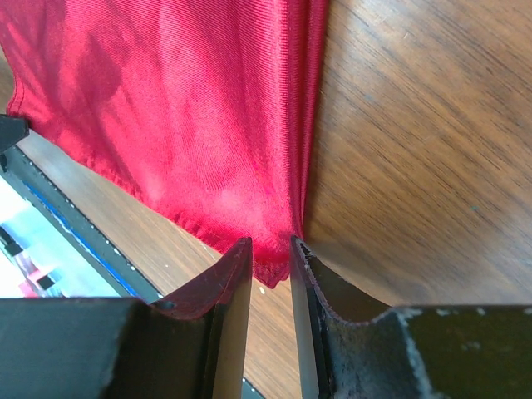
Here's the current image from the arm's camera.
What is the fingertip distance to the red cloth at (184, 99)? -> About 0.073 metres from the red cloth at (184, 99).
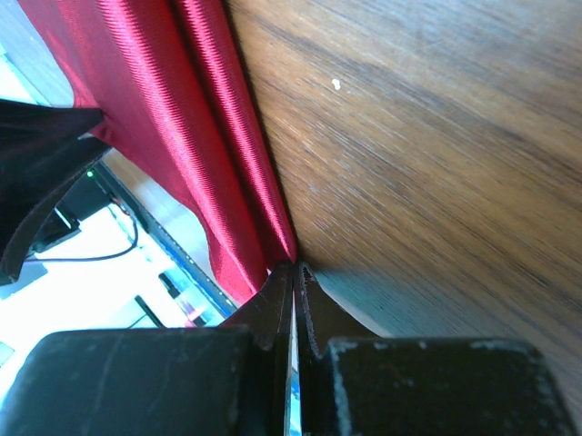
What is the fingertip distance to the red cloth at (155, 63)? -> About 0.090 metres from the red cloth at (155, 63).
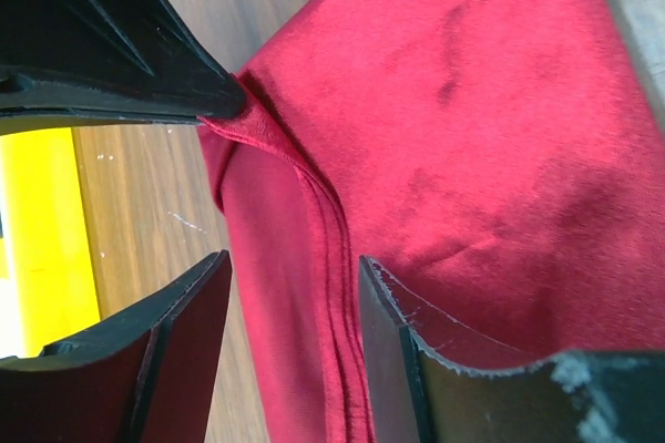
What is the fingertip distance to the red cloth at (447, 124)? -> About 0.069 metres from the red cloth at (447, 124).
